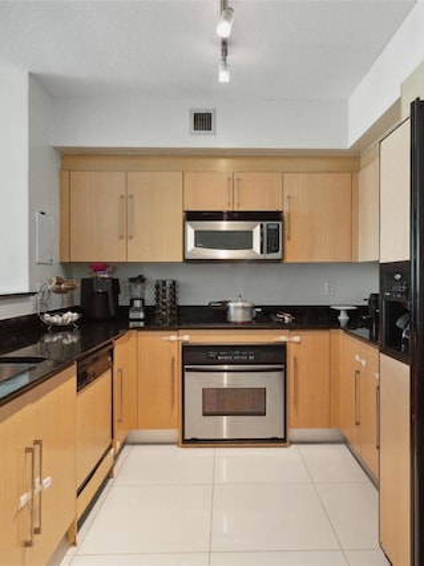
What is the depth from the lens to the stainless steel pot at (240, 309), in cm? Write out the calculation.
Opposite edges: (226, 309), (254, 309)
Real span parallel to the image plane ≈ 21.6 cm
Apparent span = 254 - 226 = 28 px
Focal length ≈ 440 px
Distance = focal length · real span / apparent span = 440 · 21.6 / 28 = 339.4 cm
